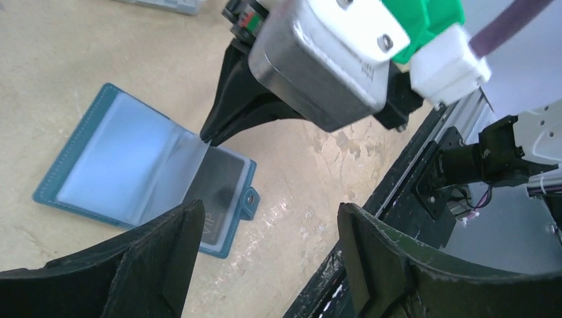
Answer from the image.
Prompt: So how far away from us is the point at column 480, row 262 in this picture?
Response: Somewhere near 0.504 metres.

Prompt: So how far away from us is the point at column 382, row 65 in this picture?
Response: Somewhere near 0.090 metres.

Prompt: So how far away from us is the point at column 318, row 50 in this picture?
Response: Somewhere near 0.079 metres.

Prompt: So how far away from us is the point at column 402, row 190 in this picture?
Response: Somewhere near 0.440 metres.

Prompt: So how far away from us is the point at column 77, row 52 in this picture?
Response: Somewhere near 0.246 metres.

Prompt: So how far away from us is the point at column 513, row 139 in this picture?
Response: Somewhere near 0.376 metres.

